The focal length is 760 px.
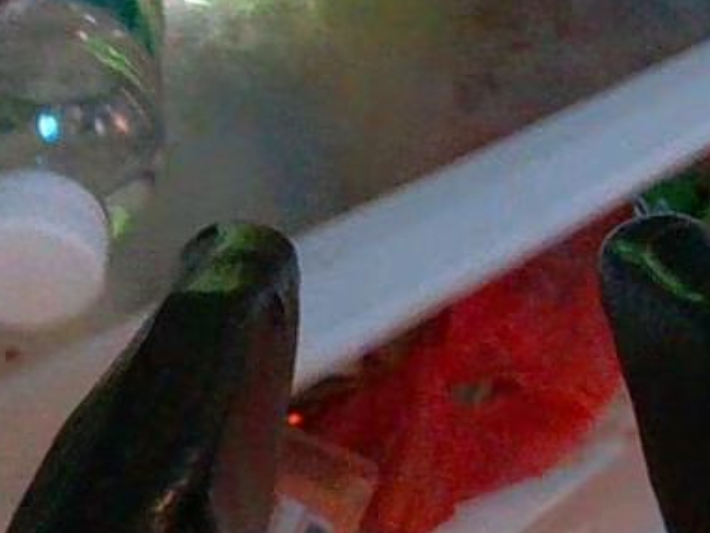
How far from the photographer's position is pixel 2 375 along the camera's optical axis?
167 millimetres

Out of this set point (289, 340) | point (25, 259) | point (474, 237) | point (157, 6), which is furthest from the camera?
point (157, 6)

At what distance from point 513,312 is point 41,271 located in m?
0.208

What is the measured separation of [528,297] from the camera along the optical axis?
12.58 inches

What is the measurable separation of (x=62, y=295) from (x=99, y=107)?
0.151ft

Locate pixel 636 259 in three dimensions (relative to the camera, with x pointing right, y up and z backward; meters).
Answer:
(0.034, 0.001, -0.091)

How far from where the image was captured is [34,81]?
175 mm

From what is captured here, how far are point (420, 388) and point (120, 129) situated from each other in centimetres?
19.0

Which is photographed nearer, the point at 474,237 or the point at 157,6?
the point at 474,237

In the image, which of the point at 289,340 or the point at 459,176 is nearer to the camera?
the point at 289,340

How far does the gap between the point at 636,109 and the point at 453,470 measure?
17.9cm

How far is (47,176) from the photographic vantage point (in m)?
0.162

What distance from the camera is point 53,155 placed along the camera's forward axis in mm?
170

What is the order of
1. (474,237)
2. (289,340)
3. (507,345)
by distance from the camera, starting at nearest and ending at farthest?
1. (289,340)
2. (474,237)
3. (507,345)

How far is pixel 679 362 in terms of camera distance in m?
0.079

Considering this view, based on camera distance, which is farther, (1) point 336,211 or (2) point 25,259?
(1) point 336,211

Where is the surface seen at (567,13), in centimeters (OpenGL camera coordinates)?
(8.2, 9.8, -28.8)

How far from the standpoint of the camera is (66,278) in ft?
0.526

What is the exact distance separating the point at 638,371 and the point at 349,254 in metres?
0.107

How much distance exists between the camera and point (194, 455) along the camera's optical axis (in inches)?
2.52

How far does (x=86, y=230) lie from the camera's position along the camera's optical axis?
161 millimetres

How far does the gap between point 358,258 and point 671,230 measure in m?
0.106

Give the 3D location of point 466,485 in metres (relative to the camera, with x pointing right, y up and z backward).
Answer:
(0.050, -0.097, -0.344)
